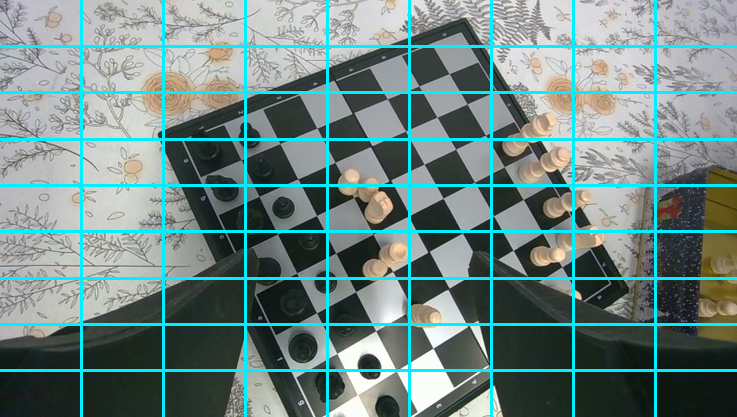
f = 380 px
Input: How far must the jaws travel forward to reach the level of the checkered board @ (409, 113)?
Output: About 182 mm
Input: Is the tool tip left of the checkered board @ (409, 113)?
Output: Yes
